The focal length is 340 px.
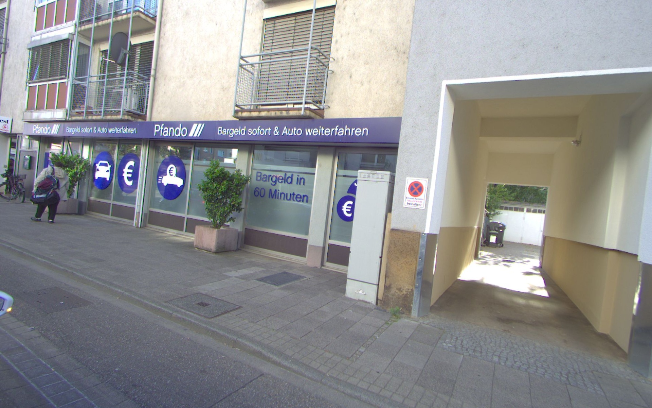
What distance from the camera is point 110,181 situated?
35.1ft

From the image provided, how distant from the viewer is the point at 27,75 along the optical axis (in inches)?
533

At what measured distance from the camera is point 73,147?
1180 centimetres

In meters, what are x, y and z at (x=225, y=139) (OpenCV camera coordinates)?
(-2.31, -1.60, 7.61)

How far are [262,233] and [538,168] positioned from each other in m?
10.9

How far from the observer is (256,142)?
7444mm

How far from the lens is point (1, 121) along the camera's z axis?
13.8 meters

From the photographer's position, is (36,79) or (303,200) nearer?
(303,200)

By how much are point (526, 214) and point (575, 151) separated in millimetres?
20055

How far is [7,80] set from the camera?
47.1 feet

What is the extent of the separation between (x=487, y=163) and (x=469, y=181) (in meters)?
5.93

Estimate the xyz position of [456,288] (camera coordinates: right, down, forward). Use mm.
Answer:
(2673, 1498, 6948)

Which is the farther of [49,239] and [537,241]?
[537,241]

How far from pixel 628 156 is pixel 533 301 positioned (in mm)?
2974

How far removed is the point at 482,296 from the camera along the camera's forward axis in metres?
6.42

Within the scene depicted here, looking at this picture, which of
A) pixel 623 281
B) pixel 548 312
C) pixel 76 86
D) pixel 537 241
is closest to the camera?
pixel 623 281

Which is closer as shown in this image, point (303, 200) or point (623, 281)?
point (623, 281)

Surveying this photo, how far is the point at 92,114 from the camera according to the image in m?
10.7

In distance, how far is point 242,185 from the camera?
7509 millimetres

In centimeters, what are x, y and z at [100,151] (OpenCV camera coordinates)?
(-774, -202, 1143)

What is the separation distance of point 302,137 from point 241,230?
274 cm

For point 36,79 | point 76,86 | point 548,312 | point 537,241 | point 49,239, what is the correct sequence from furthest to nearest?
1. point 537,241
2. point 36,79
3. point 76,86
4. point 49,239
5. point 548,312

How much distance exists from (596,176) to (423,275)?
405 cm
